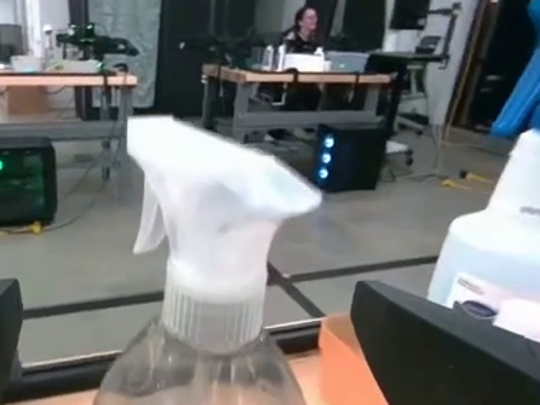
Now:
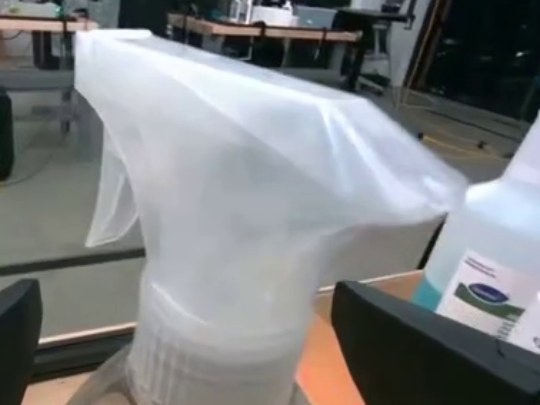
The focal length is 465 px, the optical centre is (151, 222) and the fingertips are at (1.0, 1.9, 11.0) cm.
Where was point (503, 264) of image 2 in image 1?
[488, 282]
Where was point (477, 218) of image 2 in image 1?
[465, 244]
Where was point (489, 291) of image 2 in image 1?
[479, 307]
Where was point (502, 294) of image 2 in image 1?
[489, 309]
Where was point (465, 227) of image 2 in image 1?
[454, 253]
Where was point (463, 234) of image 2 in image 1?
[454, 259]
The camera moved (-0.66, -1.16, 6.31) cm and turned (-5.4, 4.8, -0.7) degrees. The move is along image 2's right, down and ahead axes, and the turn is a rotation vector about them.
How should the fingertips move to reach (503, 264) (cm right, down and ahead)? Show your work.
Same point in image 1: (488, 282)
Lens distortion: small
Corrected for the turn = (488, 282) rotated by (5.4, -4.8, 0.7) degrees = (429, 239)
Shift in x = 429 - 503 = -74 px
Pixels from centre = 429 - 151 = 278 px
Depth = (focal length * move right - pixels from centre * move ahead) / shift = (465 * (-0.66) - 278 * 6.31) / (-74) = (-306.9 - 1754.18) / (-74) = -2061.08 / (-74) = 27.9 cm
Right of the camera: about 21.5 cm
Down from the camera: about 2.5 cm
From the fingertips = (right, down, depth) - fingertips = (21.5, 2.5, 27.9) - (1.0, 1.9, 11.0) = (20.5, 0.6, 16.9) cm
Between the fingers? no
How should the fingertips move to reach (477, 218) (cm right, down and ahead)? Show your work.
Same point in image 1: (465, 244)
Lens distortion: small
Corrected for the turn = (465, 244) rotated by (5.4, -4.8, 0.7) degrees = (411, 204)
Shift in x = 411 - 477 = -66 px
Pixels from centre = 411 - 151 = 260 px
Depth = (focal length * move right - pixels from centre * move ahead) / shift = (465 * (-0.66) - 260 * 6.31) / (-66) = (-306.9 - 1640.6) / (-66) = -1947.5 / (-66) = 29.5 cm
Right of the camera: about 21.0 cm
Down from the camera: about -0.2 cm
From the fingertips = (right, down, depth) - fingertips = (21.0, -0.2, 29.5) - (1.0, 1.9, 11.0) = (20.0, -2.1, 18.5) cm
Between the fingers? no
